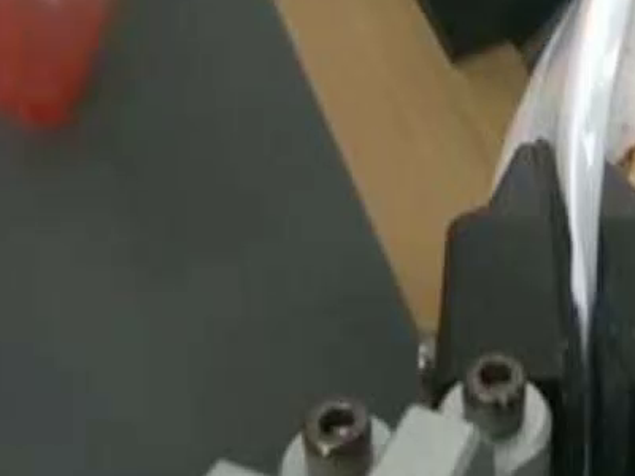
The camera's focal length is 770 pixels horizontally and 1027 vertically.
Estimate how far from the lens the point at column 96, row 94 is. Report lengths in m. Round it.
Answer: 0.57 metres from the camera.
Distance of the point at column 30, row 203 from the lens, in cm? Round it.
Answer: The camera is 53 centimetres from the point at column 30, row 203.
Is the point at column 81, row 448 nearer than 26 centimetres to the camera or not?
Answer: no
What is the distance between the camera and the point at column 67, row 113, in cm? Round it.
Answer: Looks like 55 centimetres.
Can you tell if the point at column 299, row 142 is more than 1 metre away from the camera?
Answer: no
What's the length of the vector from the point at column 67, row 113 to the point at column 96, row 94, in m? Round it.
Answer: Looks like 0.03 metres.
